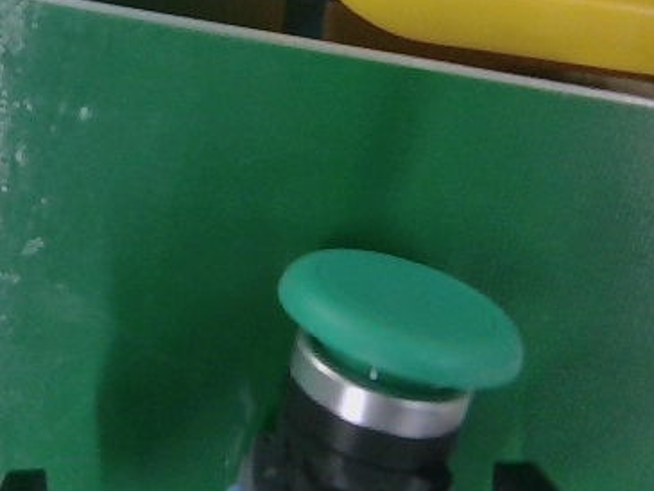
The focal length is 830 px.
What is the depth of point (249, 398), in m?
0.16
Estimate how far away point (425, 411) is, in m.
0.12
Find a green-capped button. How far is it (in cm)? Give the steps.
Position in the image: (398, 319)
Opposite edges: (279, 295), (519, 344)
Size in the image = √((519 - 279)² + (344 - 295)²) = 245 px
True size ≈ 3.9 cm
Distance = focal length · true size / size in the image = 830 · 3.9 / 245 = 13.2 cm
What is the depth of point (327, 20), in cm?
20.7
